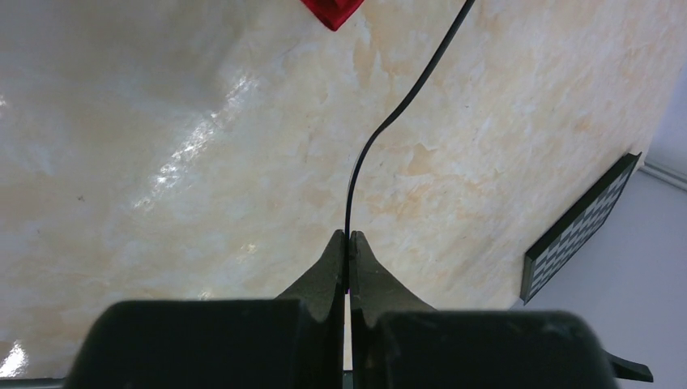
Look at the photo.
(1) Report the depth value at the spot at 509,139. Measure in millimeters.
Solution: Close to 362 millimeters.
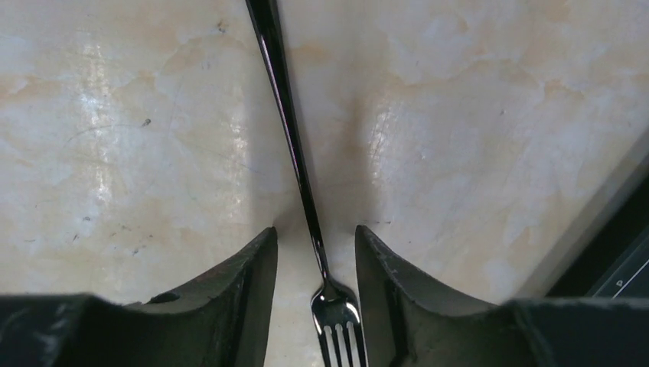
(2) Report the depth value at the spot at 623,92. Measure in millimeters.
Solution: Close to 132 millimeters.
